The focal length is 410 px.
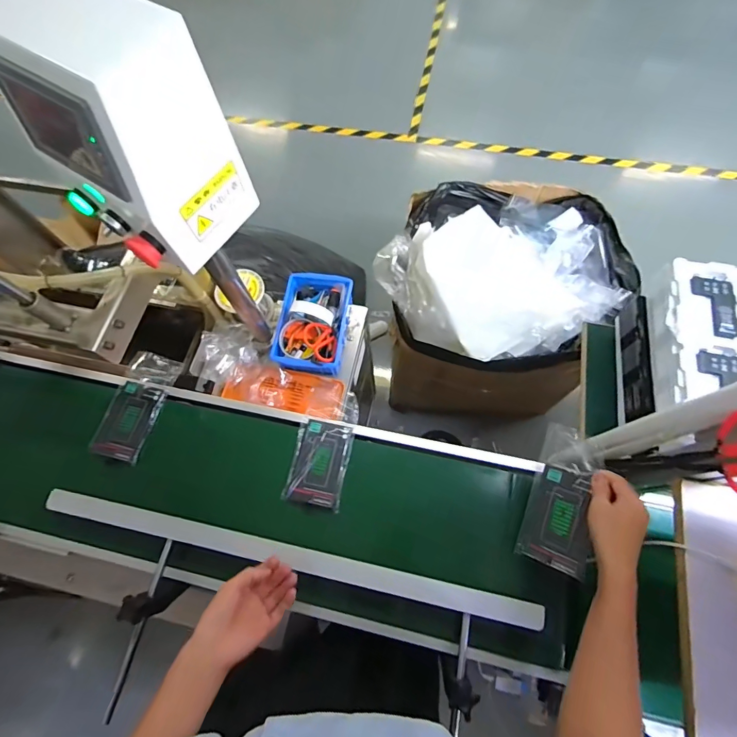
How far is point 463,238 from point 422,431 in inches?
30.57

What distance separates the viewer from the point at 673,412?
0.48 meters

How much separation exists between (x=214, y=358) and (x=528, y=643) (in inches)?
29.42

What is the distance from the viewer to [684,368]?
57.3 centimetres

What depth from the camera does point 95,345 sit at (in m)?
0.57

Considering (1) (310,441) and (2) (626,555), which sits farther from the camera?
(1) (310,441)

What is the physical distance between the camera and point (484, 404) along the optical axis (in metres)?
1.46

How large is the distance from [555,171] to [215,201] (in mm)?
1875

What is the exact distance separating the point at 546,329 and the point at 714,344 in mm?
427

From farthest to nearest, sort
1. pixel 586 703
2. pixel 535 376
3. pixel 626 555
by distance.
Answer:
pixel 535 376
pixel 626 555
pixel 586 703

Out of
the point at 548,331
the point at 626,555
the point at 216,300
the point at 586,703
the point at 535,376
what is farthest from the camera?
the point at 535,376

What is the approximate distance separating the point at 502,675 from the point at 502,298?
82.0 centimetres

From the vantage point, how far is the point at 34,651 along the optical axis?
124.6 cm

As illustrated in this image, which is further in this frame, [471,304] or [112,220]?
[471,304]

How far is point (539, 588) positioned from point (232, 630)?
0.55m

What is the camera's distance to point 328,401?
795mm

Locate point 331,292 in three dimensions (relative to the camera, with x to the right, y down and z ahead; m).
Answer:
(-0.078, -0.157, 0.851)

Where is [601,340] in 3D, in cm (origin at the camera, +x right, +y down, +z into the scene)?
(45.0, -5.3, 79.1)

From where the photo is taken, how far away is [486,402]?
1.45 m

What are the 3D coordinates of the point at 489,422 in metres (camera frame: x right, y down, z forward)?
(0.436, 0.196, 1.473)

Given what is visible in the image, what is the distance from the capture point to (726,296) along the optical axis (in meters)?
0.61

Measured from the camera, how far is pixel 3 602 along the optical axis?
3.843ft

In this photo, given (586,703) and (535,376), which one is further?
(535,376)
